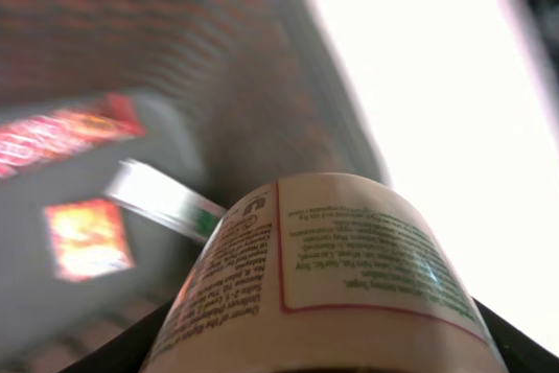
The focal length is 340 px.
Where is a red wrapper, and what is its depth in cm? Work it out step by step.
Position in the image: (42, 139)
Edge pixels: (48, 114), (62, 158)
Apparent size = sqrt((62 - 48)^2 + (158 - 114)^2) = 46 px
Physical size ≈ 4.8 cm
Distance from the camera = focal length * physical size / apparent size = 340 * 4.8 / 46 = 35.5 cm
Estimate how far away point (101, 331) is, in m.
0.32
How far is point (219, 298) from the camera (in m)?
0.06
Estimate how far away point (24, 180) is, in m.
0.34
